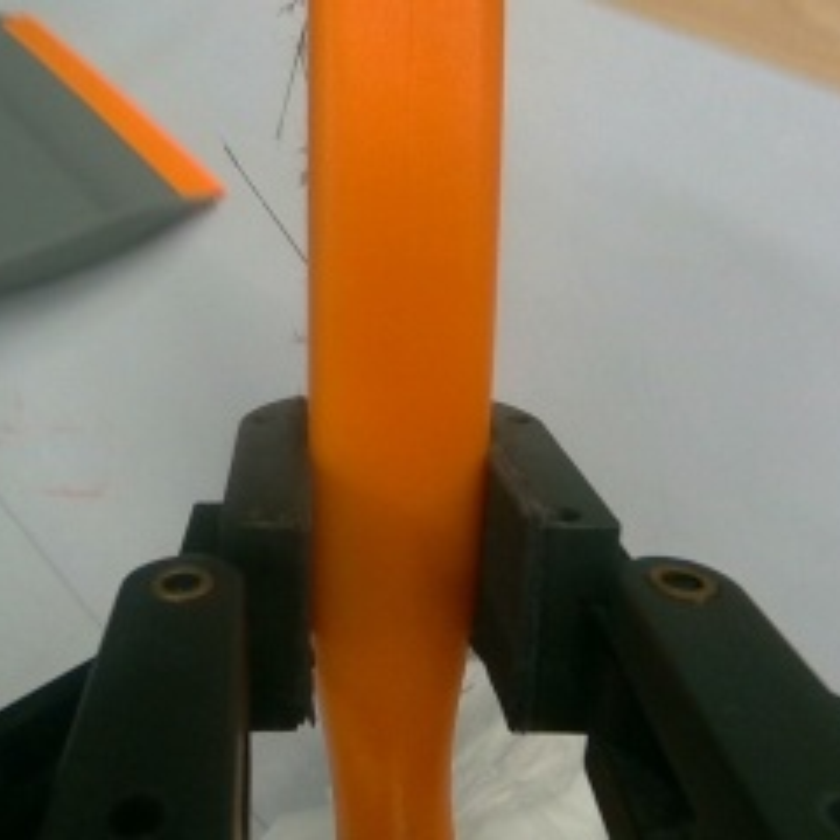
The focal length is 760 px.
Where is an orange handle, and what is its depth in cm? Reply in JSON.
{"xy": [407, 54], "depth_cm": 8.1}
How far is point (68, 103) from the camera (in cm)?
32.5
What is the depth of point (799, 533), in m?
0.19
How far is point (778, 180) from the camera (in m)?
0.25
